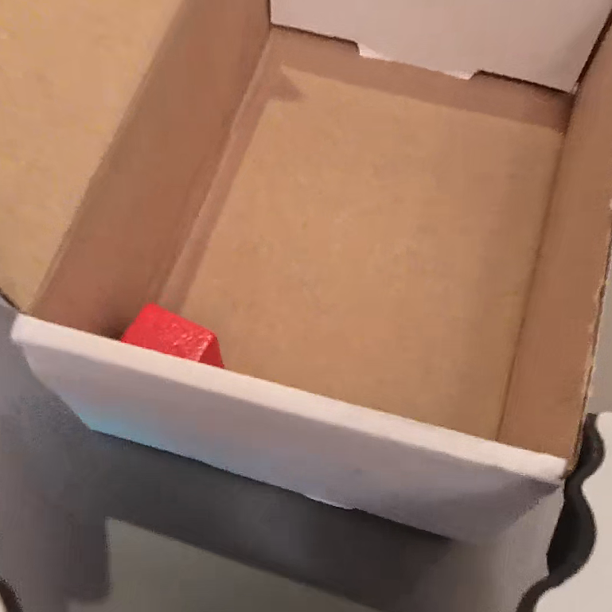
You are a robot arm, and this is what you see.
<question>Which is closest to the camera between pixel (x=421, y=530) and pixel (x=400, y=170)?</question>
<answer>Pixel (x=421, y=530)</answer>
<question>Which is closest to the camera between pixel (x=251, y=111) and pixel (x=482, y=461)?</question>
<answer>Pixel (x=482, y=461)</answer>
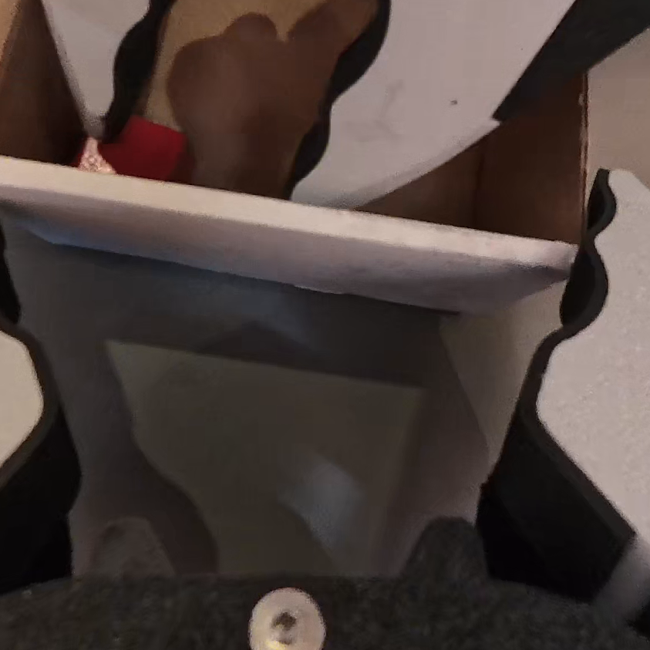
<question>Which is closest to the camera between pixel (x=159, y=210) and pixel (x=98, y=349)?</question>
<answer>Pixel (x=159, y=210)</answer>
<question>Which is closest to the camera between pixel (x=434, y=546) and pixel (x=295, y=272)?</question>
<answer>Pixel (x=434, y=546)</answer>
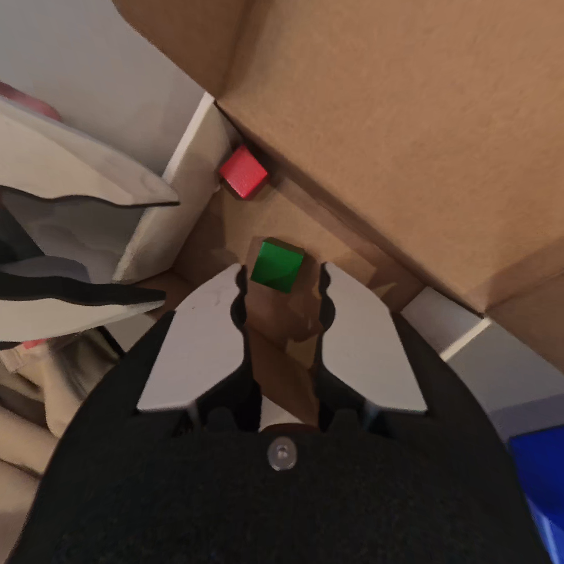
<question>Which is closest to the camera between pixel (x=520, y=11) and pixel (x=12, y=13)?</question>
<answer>Pixel (x=520, y=11)</answer>
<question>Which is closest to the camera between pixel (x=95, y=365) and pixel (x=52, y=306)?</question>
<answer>Pixel (x=52, y=306)</answer>
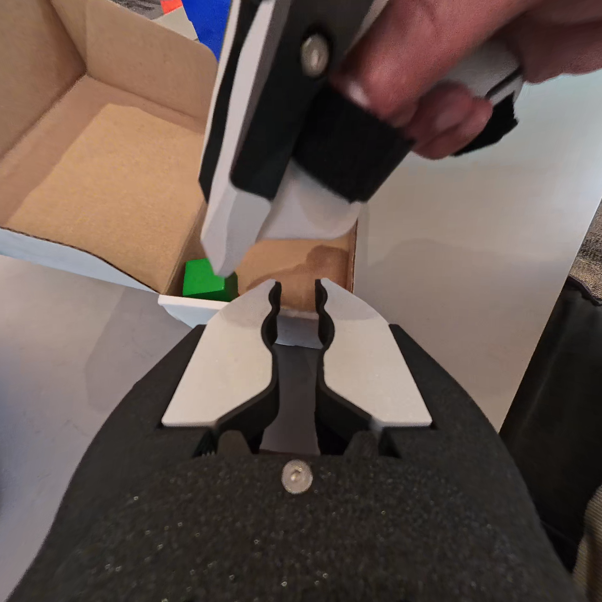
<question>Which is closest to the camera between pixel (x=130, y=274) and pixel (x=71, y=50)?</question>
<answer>Pixel (x=130, y=274)</answer>
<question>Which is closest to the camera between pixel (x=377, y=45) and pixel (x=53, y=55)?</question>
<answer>Pixel (x=377, y=45)</answer>
